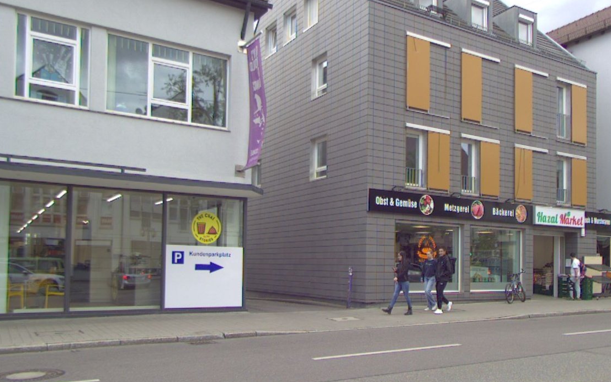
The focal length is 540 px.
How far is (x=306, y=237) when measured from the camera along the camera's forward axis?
19.0m

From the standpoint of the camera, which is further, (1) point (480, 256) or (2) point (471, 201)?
(1) point (480, 256)

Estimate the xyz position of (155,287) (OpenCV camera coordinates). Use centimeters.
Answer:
(-382, 238, 1373)

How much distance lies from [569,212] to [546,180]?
5.58ft

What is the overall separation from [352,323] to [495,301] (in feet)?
24.6

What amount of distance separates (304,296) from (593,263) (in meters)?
11.6

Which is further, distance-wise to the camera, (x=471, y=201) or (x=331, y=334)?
(x=471, y=201)

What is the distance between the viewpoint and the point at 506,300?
17499 millimetres

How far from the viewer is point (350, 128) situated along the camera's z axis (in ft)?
56.4

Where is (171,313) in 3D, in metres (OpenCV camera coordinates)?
(-3.13, 2.75, 12.47)

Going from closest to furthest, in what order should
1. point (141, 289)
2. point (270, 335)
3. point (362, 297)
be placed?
point (270, 335) → point (141, 289) → point (362, 297)

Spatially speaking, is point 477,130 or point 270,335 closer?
point 270,335

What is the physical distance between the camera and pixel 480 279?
19.0 m

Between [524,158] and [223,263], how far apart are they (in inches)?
480

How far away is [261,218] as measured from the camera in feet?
72.4

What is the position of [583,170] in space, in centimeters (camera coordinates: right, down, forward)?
(1129, -76, 2217)

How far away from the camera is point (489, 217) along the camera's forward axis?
19122 millimetres

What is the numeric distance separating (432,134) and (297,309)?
7518 mm

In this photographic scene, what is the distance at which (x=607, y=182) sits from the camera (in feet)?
80.4

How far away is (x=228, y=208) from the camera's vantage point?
14.7 metres

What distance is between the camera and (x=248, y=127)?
47.3ft

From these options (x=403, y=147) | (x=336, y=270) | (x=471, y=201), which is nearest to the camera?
(x=336, y=270)

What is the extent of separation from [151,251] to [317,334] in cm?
889
